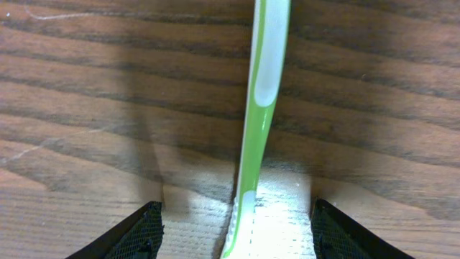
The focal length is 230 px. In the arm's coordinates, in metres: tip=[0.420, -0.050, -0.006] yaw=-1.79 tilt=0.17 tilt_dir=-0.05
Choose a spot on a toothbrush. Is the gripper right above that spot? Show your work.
Toothbrush: at (272, 10)
Where the gripper would land: (229, 212)
Offset right in the picture ~ 0.011 m
Offset up in the picture ~ 0.073 m
Picture right, in the arm's axes = (cos(yaw), sin(yaw)) = (cos(-1.79), sin(-1.79)) = (-0.217, -0.976)
Picture up, in the arm's axes = (-sin(yaw), cos(yaw)) = (0.976, -0.217)
Move = offset right * picture right + offset up * picture up = 0.011 * (-0.217, -0.976) + 0.073 * (0.976, -0.217) = (0.069, -0.027) m
New position = tip + move = (0.420, -0.050) + (0.069, -0.027) = (0.489, -0.077) m
Length of the move = sqrt(0.069**2 + (-0.027)**2) = 0.074 m
Lined up (within 0.02 m)? 0.074 >= 0.02, so no
